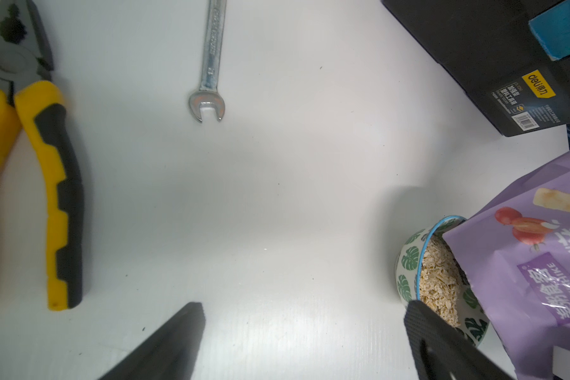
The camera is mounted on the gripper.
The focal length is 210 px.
Could you tell me the side and height adjustment to line the gripper up with the steel wrench seen at <205, 98>?
Answer: 3.1 inches to the left, 2.8 inches up
How much more must the gripper move forward for its fingers to be level with the lilac pouch seen at <530, 247>?
Answer: approximately 2.8 inches
How far must I translate sideways so my jaws align with the lilac pouch seen at <530, 247>?
Answer: 7.2 inches to the right
what sideways move puts the gripper in line with the bowl seen at <408, 265>?
Answer: 3.9 inches to the right
